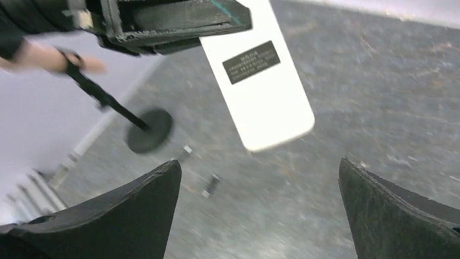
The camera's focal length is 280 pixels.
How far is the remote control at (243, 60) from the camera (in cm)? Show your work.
Physical span ≈ 5.3 cm
Edges: (213, 72), (285, 44)
Span in pixels = √((285 - 213)² + (72 - 44)²) = 77 px
Depth = focal length × physical span / span in pixels = 280 × 5.3 / 77 = 19.3 cm
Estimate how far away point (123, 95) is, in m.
0.748
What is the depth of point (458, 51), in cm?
50.9
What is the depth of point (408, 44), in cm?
54.9
